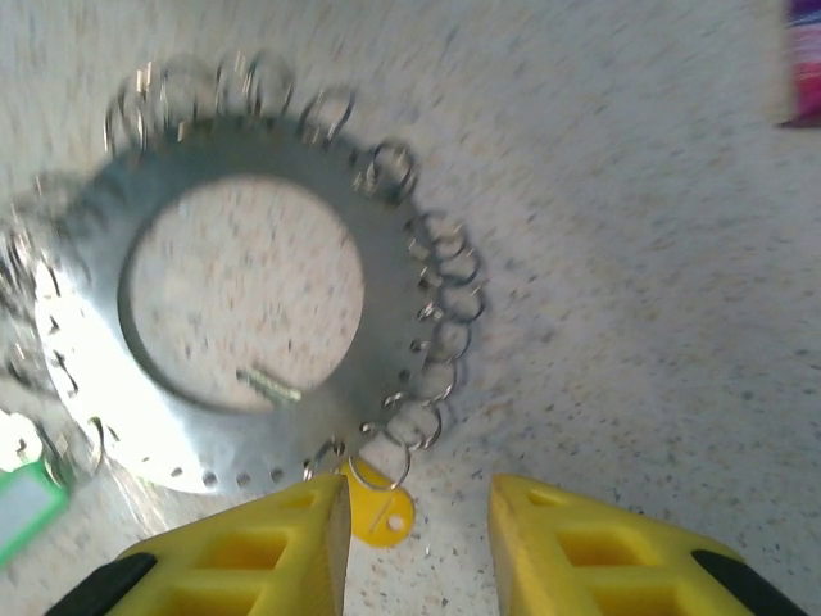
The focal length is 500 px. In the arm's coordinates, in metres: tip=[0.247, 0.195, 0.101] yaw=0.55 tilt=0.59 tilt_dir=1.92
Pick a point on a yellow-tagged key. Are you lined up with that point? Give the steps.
Yellow-tagged key: pixel (382, 516)
Where the gripper would land: (385, 437)
Error right in the picture ~ -0.001 m
Error up in the picture ~ -0.029 m
Picture right, in the arm's axes = (cos(yaw), sin(yaw)) = (cos(0.55), sin(0.55)) = (0.853, 0.523)
Picture up, in the arm's axes = (-sin(yaw), cos(yaw)) = (-0.523, 0.853)
Move = error right * picture right + error up * picture up = -0.001 * (0.853, 0.523) + (-0.029) * (-0.523, 0.853) = (0.014, -0.025) m
Goal = tip + move = (0.247, 0.195) + (0.014, -0.025) = (0.261, 0.170) m
Length of the move = sqrt(0.014**2 + (-0.025)**2) = 0.029 m
Lined up (within 0.02 m)? 0.029 >= 0.02, so no
